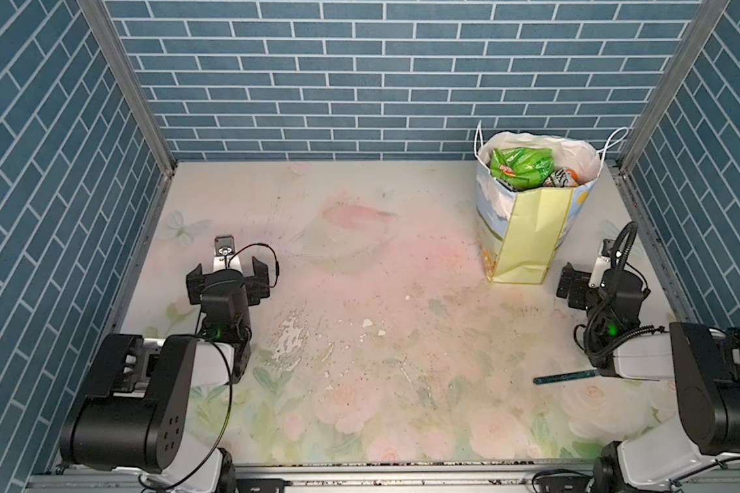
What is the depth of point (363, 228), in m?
1.12
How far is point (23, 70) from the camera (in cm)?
77.6
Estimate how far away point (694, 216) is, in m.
1.02
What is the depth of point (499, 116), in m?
1.19
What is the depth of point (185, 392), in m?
0.50
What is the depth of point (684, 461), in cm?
53.7
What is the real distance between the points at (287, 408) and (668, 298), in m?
0.81
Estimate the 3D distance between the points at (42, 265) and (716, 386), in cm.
96.3
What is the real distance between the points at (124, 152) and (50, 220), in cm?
30.2
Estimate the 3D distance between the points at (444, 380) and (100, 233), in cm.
75.1
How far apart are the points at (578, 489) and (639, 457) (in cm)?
18.7
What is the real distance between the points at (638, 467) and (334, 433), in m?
0.46
